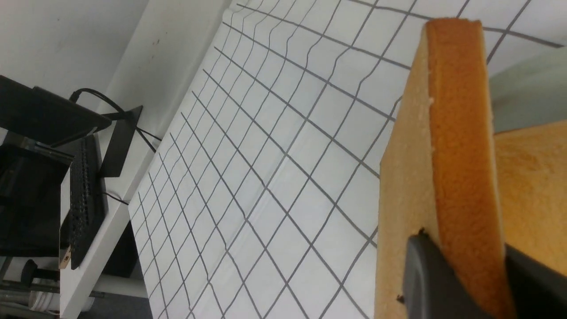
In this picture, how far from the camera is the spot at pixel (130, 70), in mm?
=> 913 mm
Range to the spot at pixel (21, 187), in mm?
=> 1329 mm
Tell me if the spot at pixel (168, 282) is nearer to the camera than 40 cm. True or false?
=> false
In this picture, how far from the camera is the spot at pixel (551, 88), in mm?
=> 209 mm
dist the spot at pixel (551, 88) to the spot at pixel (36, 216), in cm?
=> 152.5 cm
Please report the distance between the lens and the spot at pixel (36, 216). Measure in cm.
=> 135.2 cm
